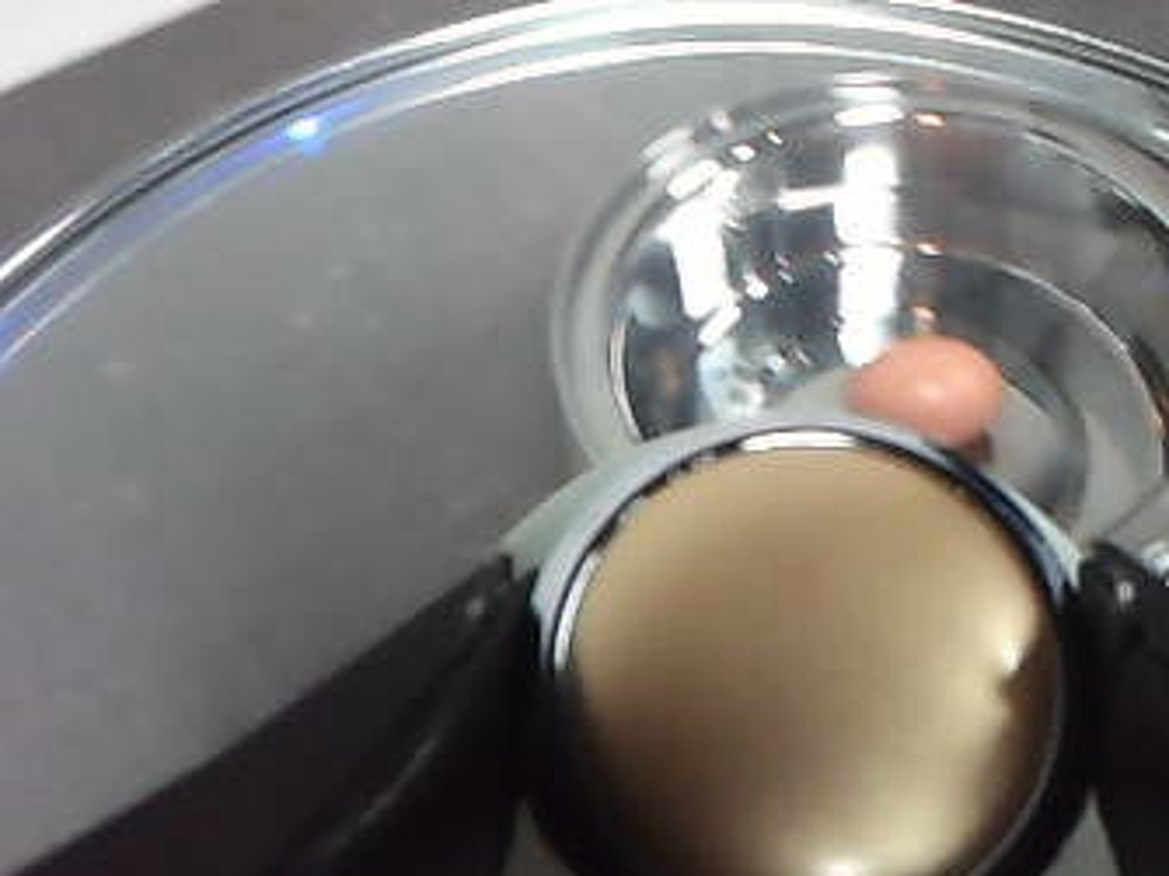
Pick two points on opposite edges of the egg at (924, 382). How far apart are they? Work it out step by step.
Physical size ≈ 4.7 cm
Endpoints: (870, 362), (998, 410)
Apparent size = √((998 - 870)² + (410 - 362)²) = 137 px
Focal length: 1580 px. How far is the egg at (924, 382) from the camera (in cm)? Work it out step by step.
Depth = focal length · physical size / apparent size = 1580 · 4.7 / 137 = 54.2 cm
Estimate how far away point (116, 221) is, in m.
0.201
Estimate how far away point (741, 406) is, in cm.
54.3
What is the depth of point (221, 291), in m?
0.721
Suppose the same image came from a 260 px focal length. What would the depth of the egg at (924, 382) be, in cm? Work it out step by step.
Depth = focal length · physical size / apparent size = 260 · 4.7 / 137 = 8.9 cm
